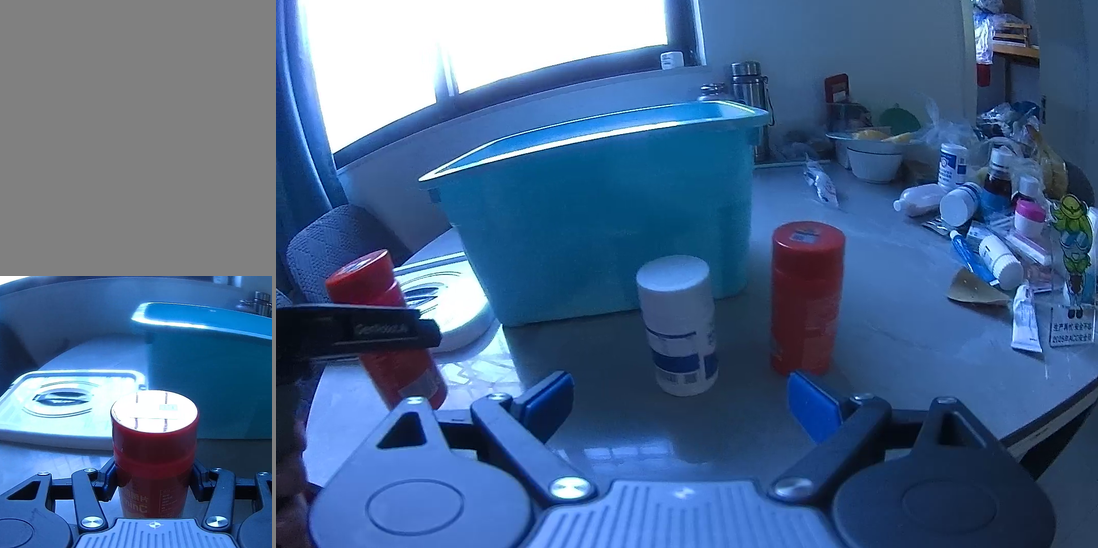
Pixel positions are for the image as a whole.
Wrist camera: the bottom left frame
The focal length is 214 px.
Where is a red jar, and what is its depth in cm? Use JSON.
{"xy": [154, 452], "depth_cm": 9.5}
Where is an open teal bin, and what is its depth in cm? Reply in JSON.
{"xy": [231, 373], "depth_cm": 24.0}
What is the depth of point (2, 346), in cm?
70.5
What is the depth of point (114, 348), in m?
0.66
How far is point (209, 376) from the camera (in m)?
0.24
